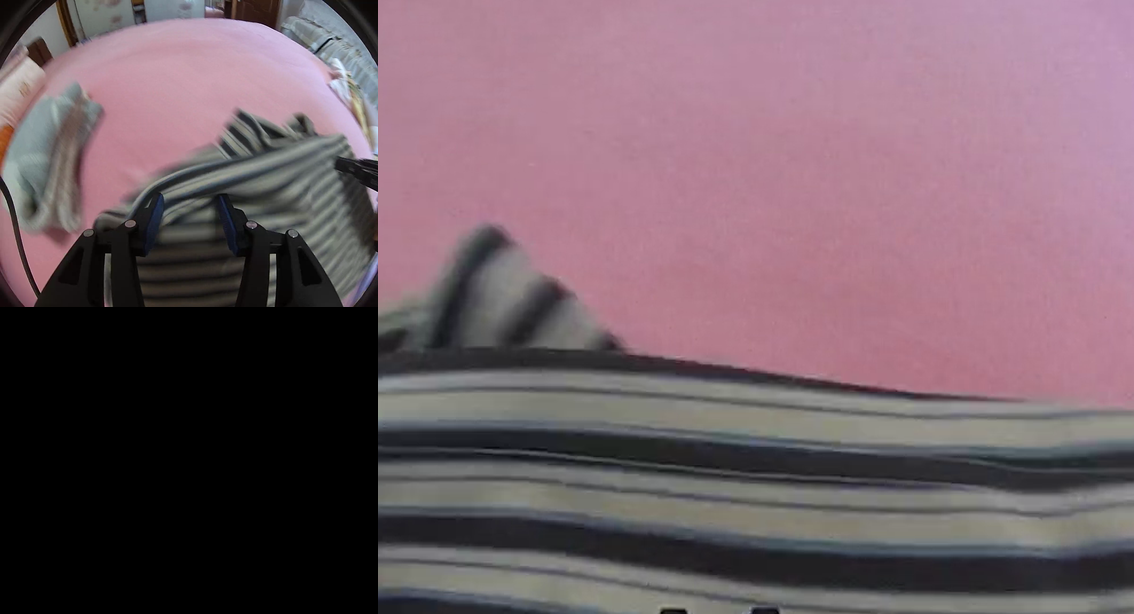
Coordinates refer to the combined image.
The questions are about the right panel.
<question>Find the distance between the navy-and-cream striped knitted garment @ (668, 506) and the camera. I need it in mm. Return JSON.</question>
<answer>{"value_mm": 127}</answer>
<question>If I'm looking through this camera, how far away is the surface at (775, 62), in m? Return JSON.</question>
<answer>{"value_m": 0.239}</answer>
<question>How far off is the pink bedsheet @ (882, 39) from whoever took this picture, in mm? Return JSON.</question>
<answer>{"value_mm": 237}</answer>
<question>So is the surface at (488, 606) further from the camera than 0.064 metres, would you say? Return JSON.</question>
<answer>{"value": true}</answer>
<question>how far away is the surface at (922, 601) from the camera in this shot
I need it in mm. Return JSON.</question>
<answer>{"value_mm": 114}</answer>
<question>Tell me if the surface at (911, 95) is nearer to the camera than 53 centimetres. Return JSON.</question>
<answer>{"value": true}</answer>
